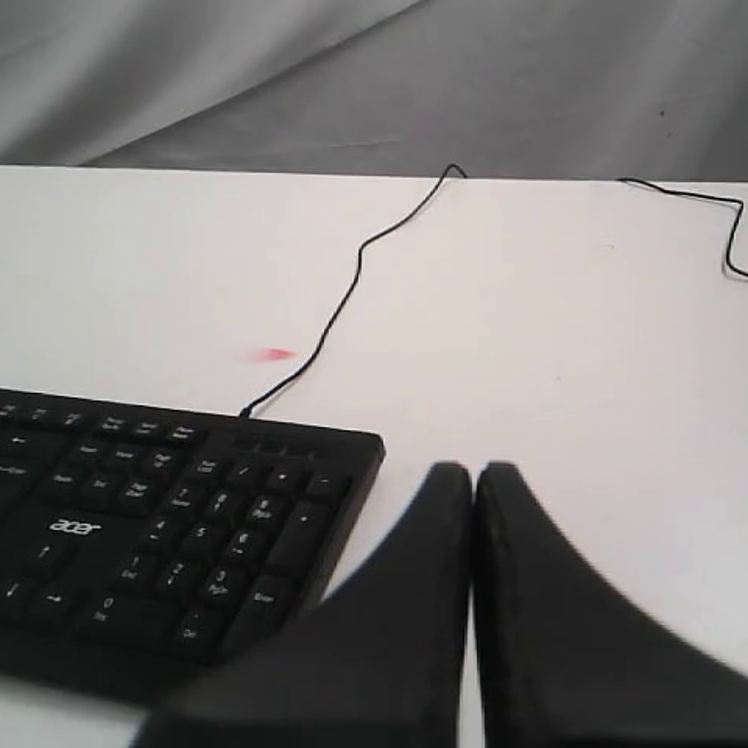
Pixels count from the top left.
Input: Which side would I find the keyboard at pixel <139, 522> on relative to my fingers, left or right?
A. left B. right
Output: A.
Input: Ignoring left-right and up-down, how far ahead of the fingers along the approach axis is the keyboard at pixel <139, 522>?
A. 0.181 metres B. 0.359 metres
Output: A.
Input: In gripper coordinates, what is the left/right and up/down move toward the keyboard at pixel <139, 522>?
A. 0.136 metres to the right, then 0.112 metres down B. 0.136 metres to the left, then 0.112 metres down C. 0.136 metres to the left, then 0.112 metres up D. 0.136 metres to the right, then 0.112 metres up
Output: B.
